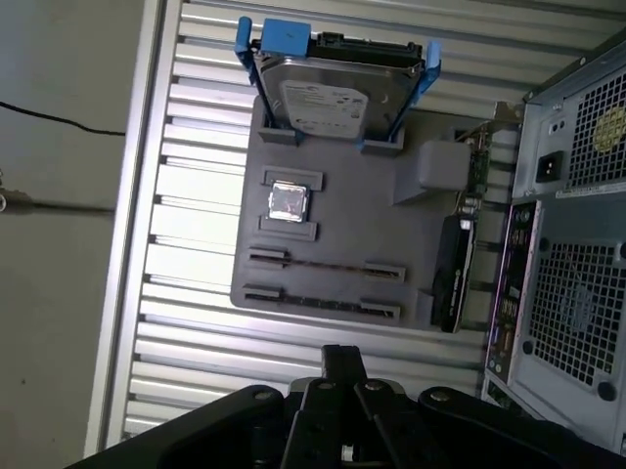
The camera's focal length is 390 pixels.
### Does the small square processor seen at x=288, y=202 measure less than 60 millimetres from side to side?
Yep

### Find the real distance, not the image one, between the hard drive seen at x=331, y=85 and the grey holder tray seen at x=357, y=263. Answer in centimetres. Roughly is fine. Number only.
17

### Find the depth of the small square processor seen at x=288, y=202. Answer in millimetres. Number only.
357

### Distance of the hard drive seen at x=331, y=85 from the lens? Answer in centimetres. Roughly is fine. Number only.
25

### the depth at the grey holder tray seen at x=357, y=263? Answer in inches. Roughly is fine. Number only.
14

